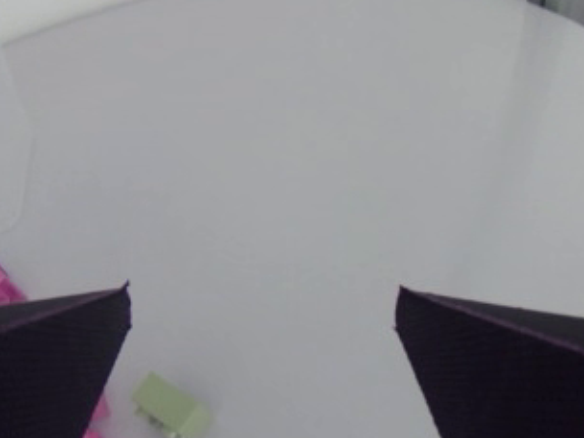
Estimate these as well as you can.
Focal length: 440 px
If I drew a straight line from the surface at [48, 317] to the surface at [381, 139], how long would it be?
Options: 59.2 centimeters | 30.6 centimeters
30.6 centimeters
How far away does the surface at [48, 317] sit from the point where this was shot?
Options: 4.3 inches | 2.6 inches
2.6 inches
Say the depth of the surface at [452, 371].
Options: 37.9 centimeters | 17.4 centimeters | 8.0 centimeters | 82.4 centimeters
8.0 centimeters
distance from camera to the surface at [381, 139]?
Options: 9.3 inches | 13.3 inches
13.3 inches
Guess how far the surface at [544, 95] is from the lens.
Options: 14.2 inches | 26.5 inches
14.2 inches
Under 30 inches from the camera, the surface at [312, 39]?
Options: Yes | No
Yes
